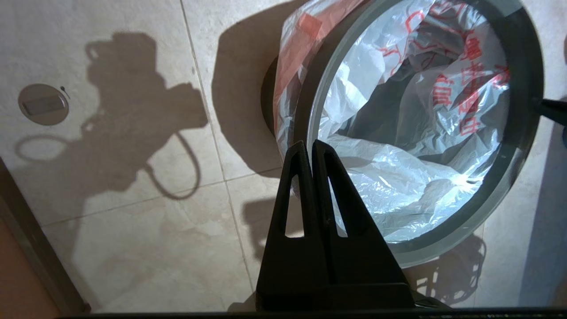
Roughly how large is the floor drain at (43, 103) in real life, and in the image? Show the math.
True span ≈ 5.8 cm
Edges: (37, 123), (49, 85)
Span in pixels = √((49 − 37)² + (123 − 85)²) = 40 px
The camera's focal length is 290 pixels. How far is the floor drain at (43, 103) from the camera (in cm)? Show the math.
Distance from the camera = focal length × true span / span in pixels = 290 × 5.8 / 40 = 42.0 cm
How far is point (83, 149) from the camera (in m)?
0.43
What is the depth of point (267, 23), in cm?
45.1
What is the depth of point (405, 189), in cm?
27.5
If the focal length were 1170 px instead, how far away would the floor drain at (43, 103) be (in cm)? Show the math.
Distance from the camera = focal length × true span / span in pixels = 1170 × 5.8 / 40 = 169.7 cm
